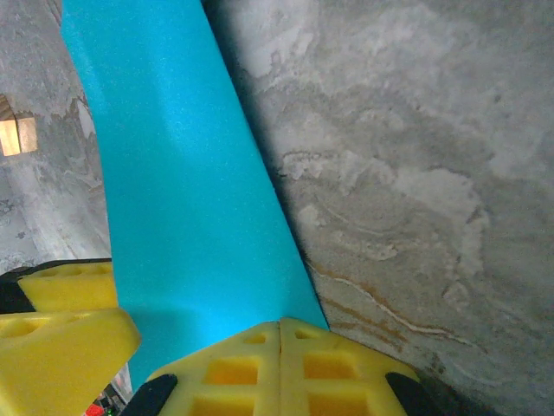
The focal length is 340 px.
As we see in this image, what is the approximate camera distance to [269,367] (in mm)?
67

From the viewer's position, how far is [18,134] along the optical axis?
32.1 cm

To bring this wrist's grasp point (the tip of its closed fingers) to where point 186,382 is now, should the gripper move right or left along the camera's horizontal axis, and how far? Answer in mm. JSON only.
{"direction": "left", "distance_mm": 18}

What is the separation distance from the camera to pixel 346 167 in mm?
62

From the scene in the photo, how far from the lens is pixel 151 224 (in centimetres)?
11.2

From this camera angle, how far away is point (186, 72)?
7.9cm

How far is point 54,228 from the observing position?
360 millimetres

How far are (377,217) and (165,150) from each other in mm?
62

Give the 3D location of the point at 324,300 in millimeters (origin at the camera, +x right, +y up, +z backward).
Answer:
(11, -21, -79)

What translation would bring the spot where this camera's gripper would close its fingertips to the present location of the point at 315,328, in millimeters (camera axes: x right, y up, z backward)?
(8, 6, 10)

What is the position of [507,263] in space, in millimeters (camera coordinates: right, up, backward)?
(32, -8, -47)

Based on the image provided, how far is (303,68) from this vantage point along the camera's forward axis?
0.062 metres

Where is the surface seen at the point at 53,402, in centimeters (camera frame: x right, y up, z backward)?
(-6.2, -5.4, -9.2)

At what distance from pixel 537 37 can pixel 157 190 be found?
9.4cm

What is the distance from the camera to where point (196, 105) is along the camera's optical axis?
81 mm

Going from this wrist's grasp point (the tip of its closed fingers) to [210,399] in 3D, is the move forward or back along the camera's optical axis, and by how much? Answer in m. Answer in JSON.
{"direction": "back", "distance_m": 0.035}

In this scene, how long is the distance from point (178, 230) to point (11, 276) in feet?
0.331

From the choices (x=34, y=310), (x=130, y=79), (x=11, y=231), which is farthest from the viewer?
(x=11, y=231)

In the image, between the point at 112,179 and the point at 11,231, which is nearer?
the point at 112,179

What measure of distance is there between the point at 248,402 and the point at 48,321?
0.263 ft

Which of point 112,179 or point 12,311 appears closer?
point 112,179

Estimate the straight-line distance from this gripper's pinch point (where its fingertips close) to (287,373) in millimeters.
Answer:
30

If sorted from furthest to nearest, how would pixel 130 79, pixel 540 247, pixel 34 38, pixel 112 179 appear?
pixel 34 38 > pixel 112 179 > pixel 130 79 > pixel 540 247

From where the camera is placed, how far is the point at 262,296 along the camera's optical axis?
0.089 meters

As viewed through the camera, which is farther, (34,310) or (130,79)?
(34,310)

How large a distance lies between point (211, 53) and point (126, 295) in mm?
99

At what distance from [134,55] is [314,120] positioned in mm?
58
